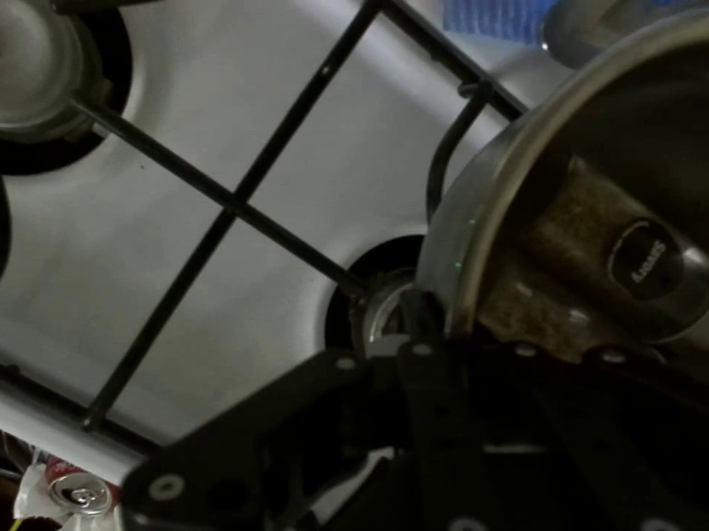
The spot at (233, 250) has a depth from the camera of 0.260 meters.
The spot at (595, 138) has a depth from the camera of 0.193 meters.
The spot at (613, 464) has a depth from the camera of 0.084 meters.
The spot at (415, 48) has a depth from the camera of 0.254 meters.
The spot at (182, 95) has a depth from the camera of 0.244 meters.
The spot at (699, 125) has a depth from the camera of 0.188 meters.
